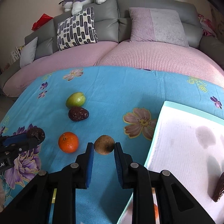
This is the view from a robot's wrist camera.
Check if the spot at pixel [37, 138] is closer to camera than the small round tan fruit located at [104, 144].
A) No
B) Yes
A
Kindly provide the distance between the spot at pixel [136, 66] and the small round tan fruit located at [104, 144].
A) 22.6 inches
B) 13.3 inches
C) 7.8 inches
B
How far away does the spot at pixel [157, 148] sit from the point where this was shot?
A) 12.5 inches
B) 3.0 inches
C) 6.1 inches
C
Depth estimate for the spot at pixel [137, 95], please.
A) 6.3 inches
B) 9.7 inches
B
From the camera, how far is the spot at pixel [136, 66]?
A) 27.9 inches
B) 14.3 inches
B
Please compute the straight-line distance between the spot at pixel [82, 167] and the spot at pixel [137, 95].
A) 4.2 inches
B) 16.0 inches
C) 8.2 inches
C
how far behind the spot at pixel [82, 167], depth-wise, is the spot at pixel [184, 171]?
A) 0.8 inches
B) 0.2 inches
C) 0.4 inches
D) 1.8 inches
D
